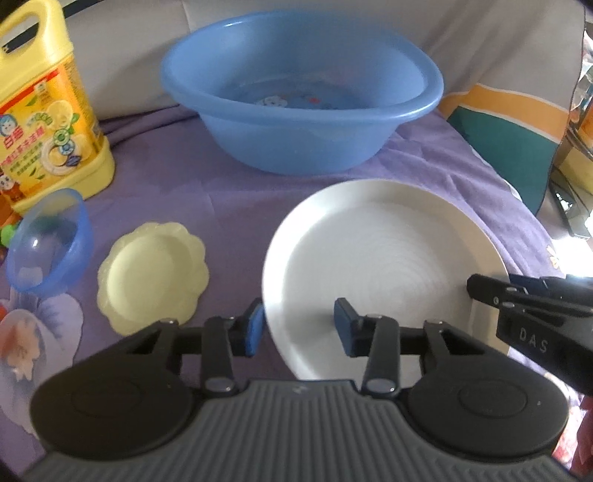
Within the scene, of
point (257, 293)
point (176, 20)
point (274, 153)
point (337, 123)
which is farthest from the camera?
point (176, 20)

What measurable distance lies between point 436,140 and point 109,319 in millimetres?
385

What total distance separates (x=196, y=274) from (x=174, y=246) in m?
0.034

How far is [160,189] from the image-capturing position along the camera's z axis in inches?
9.35

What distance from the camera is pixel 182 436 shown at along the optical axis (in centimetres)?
4.1

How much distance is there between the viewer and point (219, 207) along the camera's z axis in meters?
0.226

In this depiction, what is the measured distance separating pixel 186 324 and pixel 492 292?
20.5cm

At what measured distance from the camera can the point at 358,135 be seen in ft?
0.627

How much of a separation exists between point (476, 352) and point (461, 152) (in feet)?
1.002

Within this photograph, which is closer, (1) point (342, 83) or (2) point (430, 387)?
(2) point (430, 387)

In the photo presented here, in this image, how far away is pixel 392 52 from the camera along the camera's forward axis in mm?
254

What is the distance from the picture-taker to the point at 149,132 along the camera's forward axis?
0.954 feet

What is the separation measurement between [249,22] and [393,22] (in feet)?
0.686

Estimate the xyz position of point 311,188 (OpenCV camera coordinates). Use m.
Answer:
(0.012, -0.042, 0.238)

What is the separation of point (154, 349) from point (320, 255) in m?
0.127

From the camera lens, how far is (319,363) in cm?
14.2

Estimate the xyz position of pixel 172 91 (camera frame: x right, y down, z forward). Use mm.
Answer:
(-94, -108, 169)

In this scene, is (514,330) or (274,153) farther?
(274,153)

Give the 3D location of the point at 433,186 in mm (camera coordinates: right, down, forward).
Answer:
(135, -50, 247)

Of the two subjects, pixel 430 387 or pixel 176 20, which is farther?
pixel 176 20

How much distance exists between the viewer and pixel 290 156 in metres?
0.213

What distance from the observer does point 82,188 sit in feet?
0.720

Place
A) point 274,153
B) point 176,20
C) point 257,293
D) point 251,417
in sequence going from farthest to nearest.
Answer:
point 176,20 → point 274,153 → point 257,293 → point 251,417
